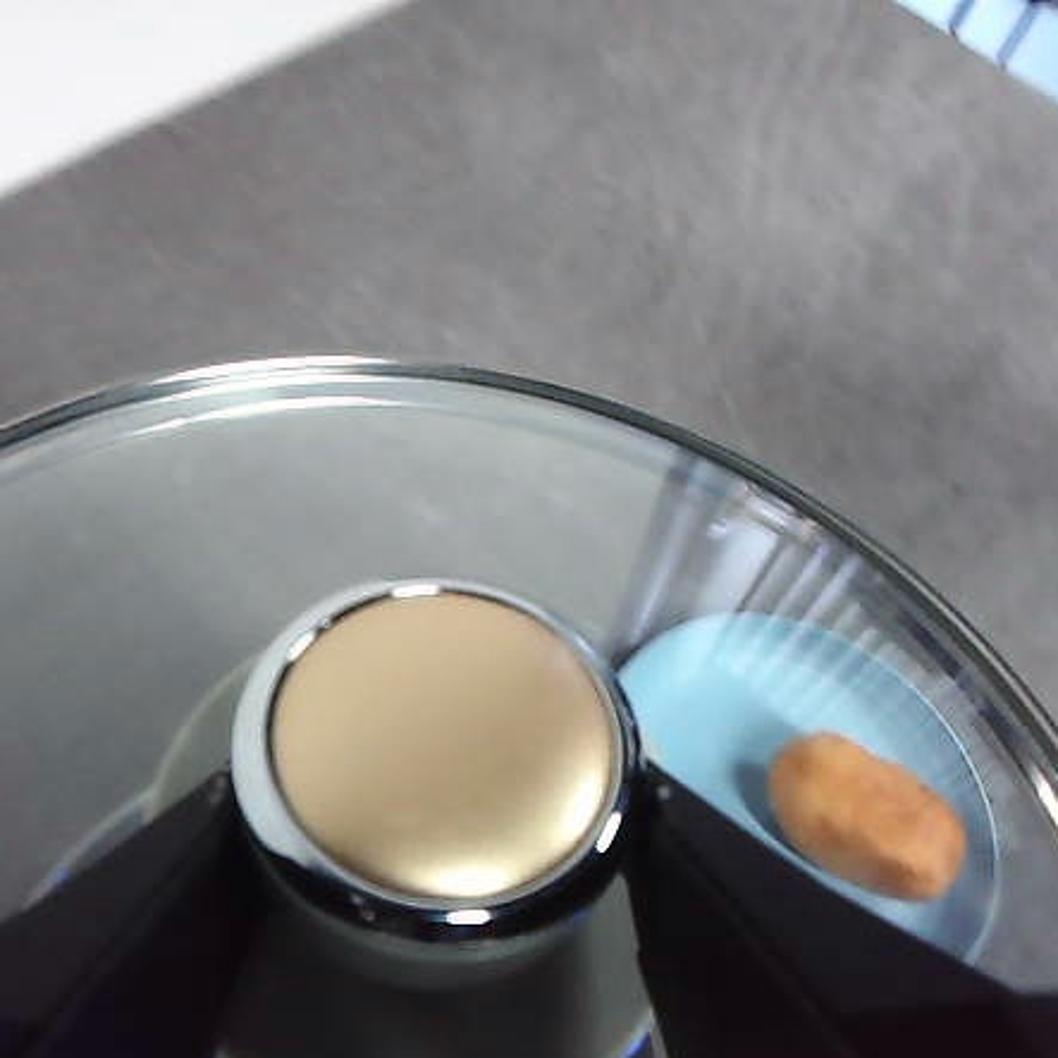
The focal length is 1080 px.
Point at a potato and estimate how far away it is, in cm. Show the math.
Pixel: (858, 813)
Endpoints: (837, 871), (895, 761)
Apparent span = √((895 − 837)² + (871 − 761)²) = 124 px
Actual span ≈ 5.3 cm
Distance from the camera = focal length × actual span ÷ apparent span = 1080 × 5.3 ÷ 124 = 46.2 cm
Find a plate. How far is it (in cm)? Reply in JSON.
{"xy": [724, 686], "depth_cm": 53.1}
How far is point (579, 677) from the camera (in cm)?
10.9
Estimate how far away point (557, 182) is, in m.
0.71
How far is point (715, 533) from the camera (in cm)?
19.5
